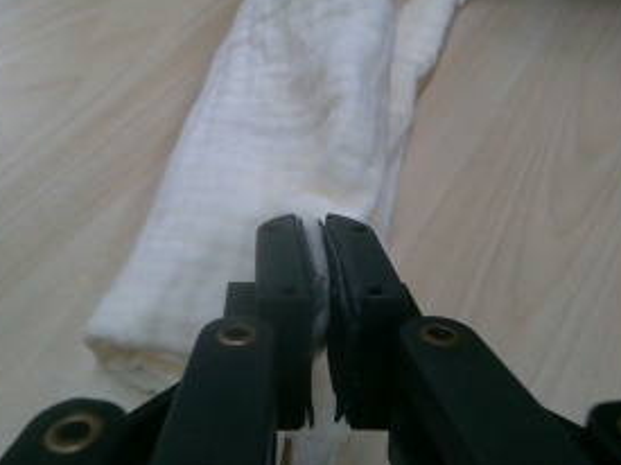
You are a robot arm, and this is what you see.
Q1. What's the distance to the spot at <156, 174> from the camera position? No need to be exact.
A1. 156mm

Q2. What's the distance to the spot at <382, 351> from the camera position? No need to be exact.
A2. 79mm

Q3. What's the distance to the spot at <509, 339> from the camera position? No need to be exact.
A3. 151mm

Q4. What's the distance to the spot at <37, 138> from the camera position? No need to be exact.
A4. 154mm

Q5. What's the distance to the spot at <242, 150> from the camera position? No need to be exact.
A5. 157mm

